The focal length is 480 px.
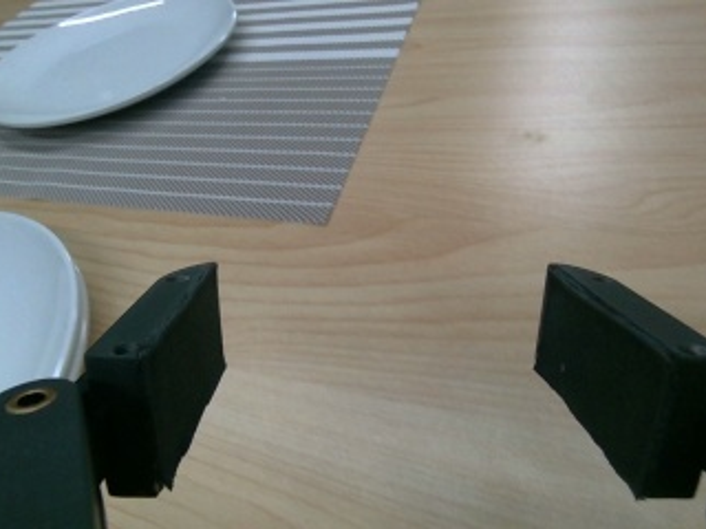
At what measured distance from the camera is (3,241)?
0.22 meters

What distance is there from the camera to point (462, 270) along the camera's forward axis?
19.3cm

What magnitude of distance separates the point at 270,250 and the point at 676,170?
0.18 meters

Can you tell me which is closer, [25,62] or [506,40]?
[506,40]

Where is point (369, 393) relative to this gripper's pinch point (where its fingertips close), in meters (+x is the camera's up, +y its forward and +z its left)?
(-0.036, 0.054, 0.000)

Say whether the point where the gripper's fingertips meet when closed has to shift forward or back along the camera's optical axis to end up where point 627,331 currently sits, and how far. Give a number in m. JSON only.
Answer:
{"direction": "back", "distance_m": 0.038}

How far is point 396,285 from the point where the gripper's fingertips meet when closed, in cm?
8.2

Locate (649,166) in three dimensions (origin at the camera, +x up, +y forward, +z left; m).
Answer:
(0.043, 0.213, -0.130)

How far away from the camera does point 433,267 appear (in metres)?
0.20

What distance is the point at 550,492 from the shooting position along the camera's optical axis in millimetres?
138

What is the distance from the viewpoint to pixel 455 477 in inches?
5.70

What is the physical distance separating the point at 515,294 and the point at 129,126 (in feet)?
0.87

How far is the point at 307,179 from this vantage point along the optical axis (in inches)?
9.64

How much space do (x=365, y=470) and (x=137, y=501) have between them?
7.6 cm

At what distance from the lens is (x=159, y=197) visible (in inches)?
10.05

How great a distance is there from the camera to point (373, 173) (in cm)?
24.0

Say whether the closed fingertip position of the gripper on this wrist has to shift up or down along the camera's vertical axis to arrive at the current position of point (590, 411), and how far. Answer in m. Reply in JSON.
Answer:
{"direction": "down", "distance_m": 0.017}

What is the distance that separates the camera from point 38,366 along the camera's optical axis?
181mm

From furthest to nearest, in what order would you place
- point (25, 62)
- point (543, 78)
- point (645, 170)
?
point (25, 62)
point (543, 78)
point (645, 170)

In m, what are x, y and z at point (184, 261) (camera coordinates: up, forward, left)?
(0.002, 0.222, 0.079)

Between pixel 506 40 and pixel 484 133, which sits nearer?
pixel 484 133

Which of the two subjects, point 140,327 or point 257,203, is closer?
point 140,327

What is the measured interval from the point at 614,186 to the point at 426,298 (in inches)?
3.89

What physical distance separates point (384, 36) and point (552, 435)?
28.0 centimetres

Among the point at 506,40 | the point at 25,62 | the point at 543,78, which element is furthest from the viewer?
the point at 25,62

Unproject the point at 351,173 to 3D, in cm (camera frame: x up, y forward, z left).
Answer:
(4.6, 24.3, 0.1)

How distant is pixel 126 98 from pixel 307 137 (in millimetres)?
138
